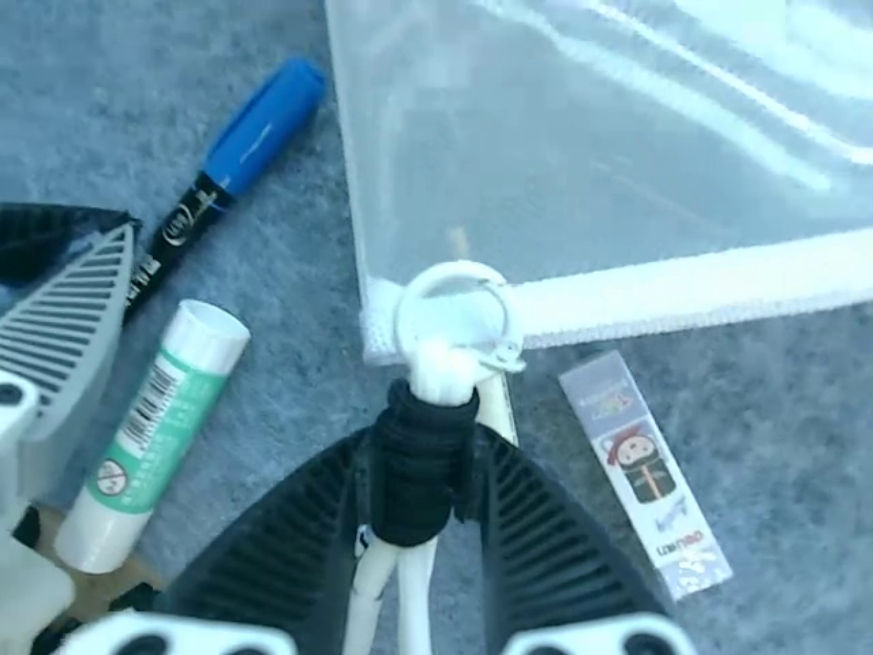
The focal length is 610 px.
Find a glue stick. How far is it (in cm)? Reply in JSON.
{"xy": [152, 416], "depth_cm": 16.6}
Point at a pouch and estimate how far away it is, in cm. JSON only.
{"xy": [614, 137], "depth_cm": 16.1}
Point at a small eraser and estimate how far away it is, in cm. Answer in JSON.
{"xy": [634, 471], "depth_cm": 15.0}
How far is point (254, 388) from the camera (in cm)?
18.1
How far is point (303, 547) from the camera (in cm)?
9.2
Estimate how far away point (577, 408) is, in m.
0.153
